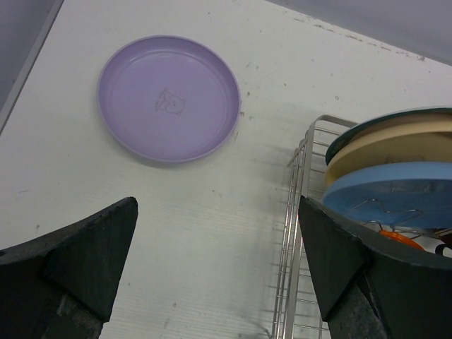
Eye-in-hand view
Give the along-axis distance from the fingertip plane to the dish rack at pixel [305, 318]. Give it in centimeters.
1.7 centimeters
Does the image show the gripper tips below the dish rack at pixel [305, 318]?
no
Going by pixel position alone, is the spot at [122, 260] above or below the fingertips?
below
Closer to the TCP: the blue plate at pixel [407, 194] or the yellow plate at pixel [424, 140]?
the yellow plate
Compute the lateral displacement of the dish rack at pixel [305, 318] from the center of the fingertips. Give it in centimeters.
11.0 centimeters right
